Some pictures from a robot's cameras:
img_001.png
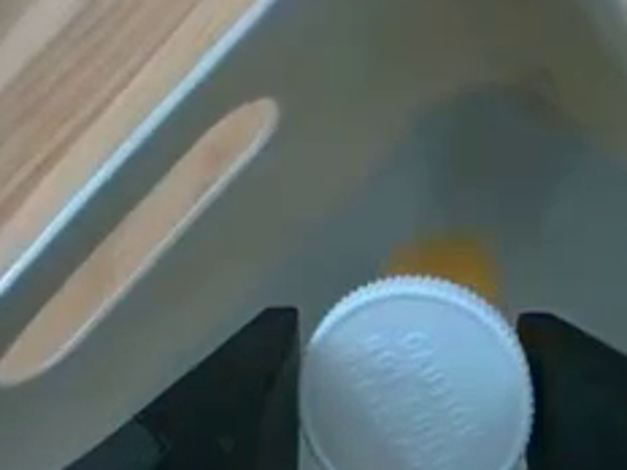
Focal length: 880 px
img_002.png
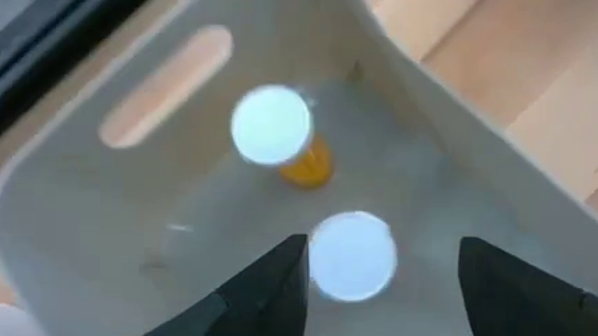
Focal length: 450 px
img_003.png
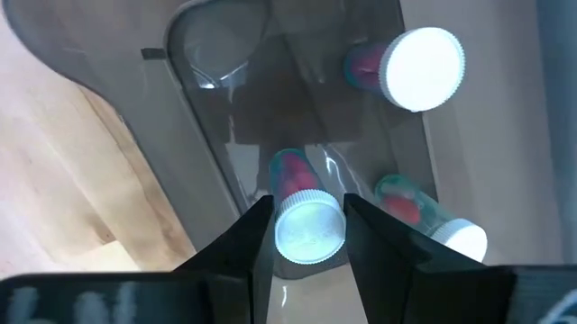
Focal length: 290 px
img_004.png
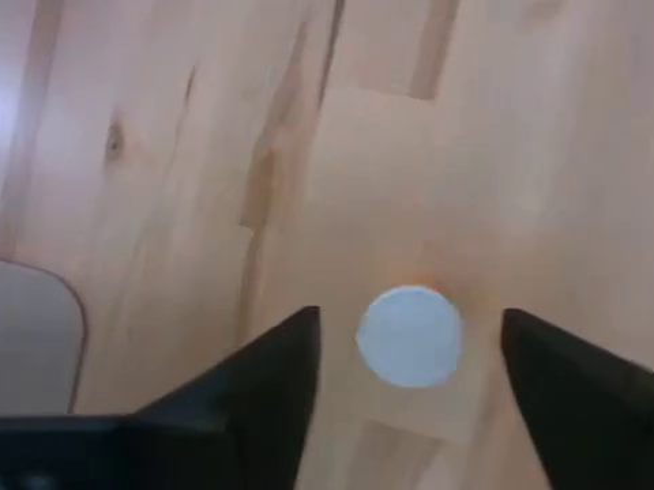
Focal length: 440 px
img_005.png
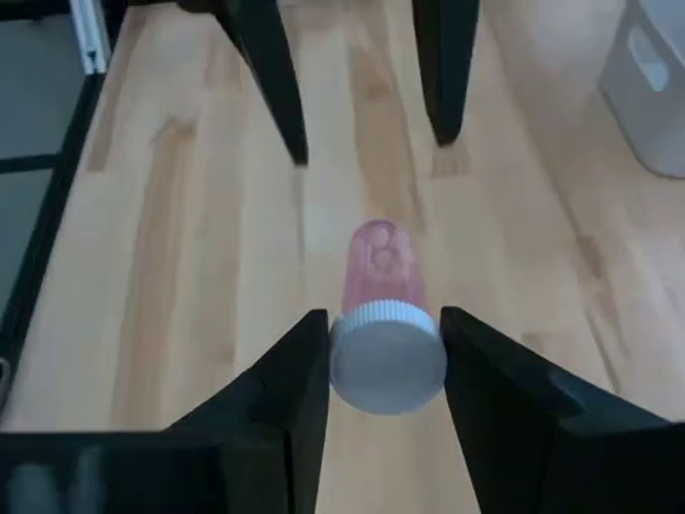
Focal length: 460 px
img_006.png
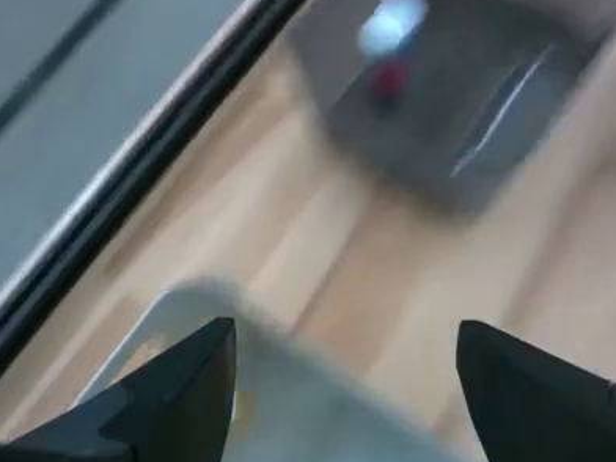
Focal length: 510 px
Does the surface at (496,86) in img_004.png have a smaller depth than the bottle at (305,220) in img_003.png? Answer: nope
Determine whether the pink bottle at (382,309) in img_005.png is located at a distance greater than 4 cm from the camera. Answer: yep
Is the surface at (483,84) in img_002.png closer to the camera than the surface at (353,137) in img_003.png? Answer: nope
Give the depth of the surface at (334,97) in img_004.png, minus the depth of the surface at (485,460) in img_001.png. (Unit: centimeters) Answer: 7.7 cm
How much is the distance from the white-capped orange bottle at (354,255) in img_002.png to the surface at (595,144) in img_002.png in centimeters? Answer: 12.7 cm
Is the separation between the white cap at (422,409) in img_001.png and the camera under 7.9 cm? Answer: nope
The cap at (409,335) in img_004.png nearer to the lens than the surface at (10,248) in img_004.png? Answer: yep
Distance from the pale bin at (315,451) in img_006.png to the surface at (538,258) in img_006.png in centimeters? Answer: 16.8 cm
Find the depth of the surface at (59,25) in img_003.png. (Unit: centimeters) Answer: 14.2 cm
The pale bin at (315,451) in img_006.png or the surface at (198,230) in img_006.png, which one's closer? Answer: the pale bin at (315,451) in img_006.png
